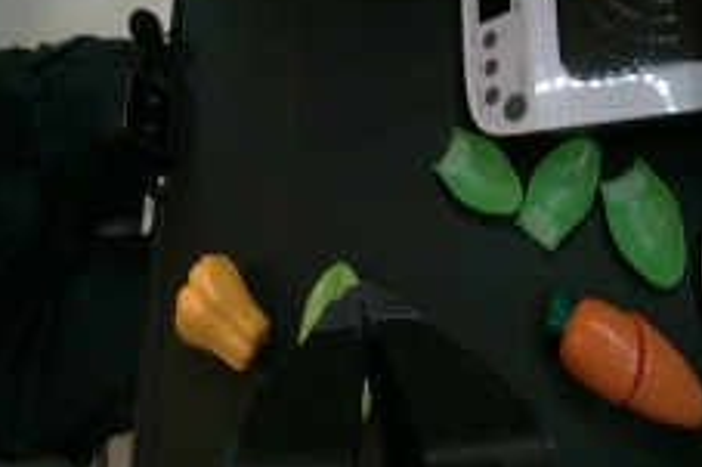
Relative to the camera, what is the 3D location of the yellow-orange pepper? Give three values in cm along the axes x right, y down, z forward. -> (-7.8, 2.9, 32.1)
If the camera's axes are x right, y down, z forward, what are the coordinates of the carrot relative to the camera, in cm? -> (14.5, 4.2, 23.8)
